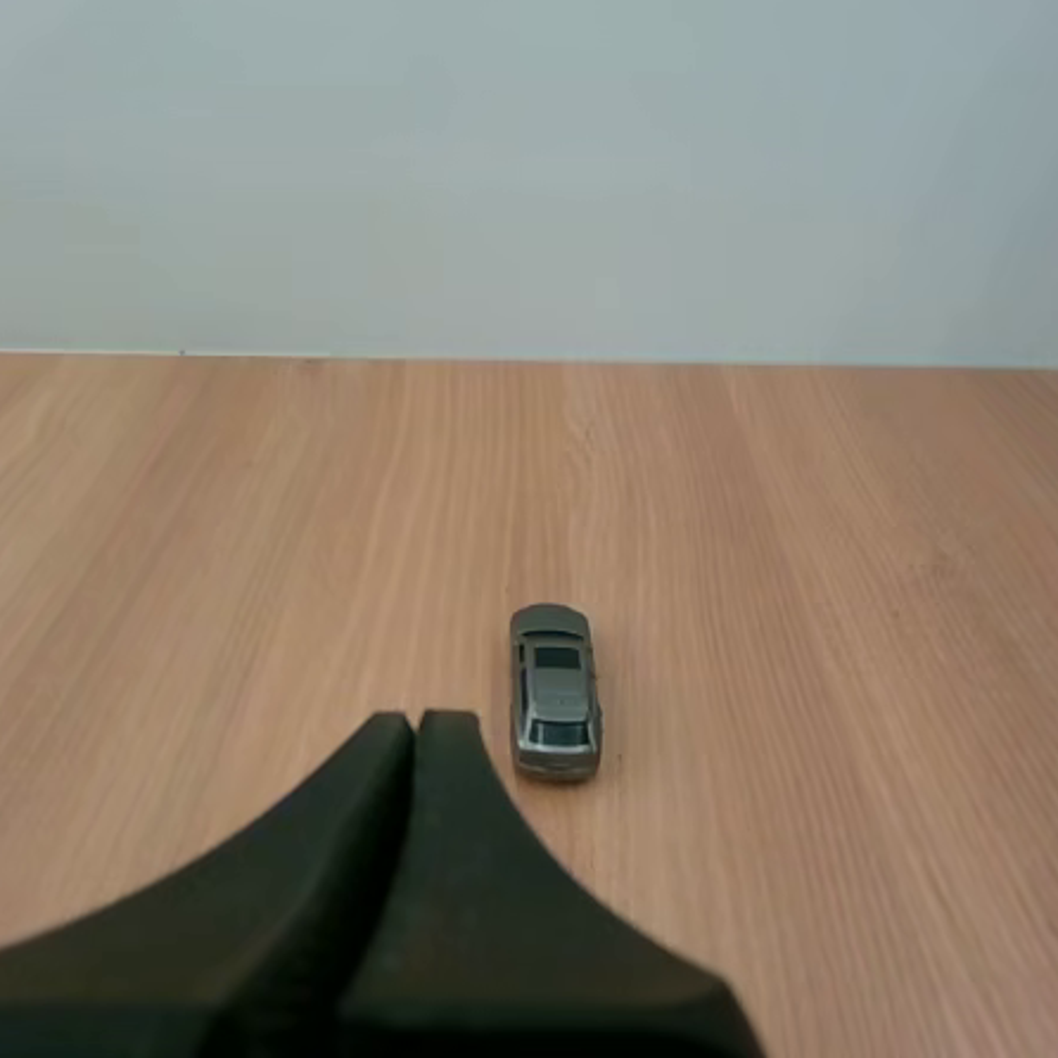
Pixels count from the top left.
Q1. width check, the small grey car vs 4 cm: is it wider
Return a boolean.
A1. False

